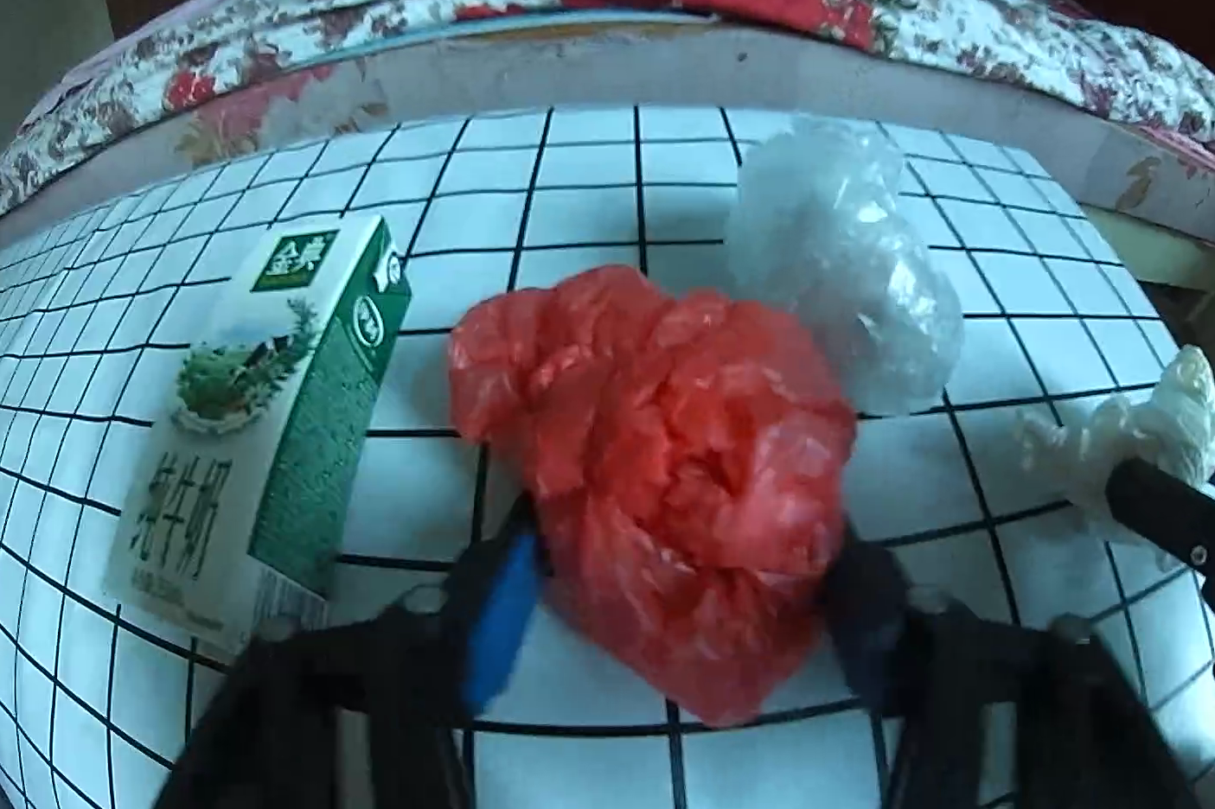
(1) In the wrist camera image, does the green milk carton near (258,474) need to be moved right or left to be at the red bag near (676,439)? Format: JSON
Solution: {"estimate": "right"}
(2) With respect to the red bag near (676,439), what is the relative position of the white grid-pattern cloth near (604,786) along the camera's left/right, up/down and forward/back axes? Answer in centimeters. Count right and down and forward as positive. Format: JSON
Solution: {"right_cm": -1.5, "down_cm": 7.6, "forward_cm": -0.5}
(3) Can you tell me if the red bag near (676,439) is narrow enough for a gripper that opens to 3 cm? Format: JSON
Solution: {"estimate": false}
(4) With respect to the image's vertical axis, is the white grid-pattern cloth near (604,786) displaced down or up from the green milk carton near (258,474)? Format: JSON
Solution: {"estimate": "down"}
